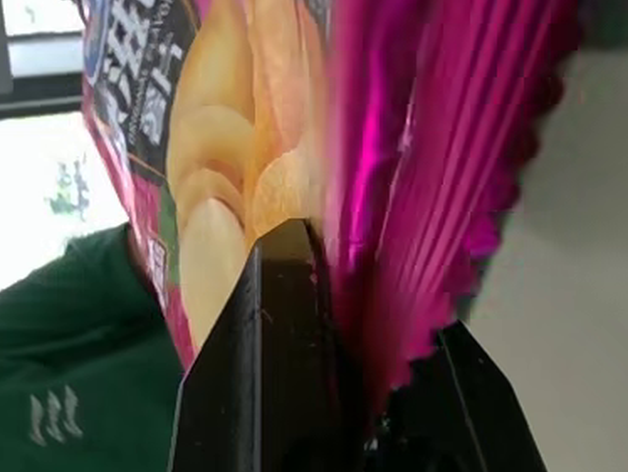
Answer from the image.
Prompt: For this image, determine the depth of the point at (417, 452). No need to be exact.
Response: 7 centimeters

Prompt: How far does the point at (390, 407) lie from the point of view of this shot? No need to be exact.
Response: 7 centimeters

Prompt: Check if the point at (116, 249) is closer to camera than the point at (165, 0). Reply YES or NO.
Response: NO

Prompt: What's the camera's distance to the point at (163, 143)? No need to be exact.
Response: 15 centimeters

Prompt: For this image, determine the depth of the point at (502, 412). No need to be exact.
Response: 7 centimeters

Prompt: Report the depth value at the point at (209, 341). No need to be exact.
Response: 7 centimeters

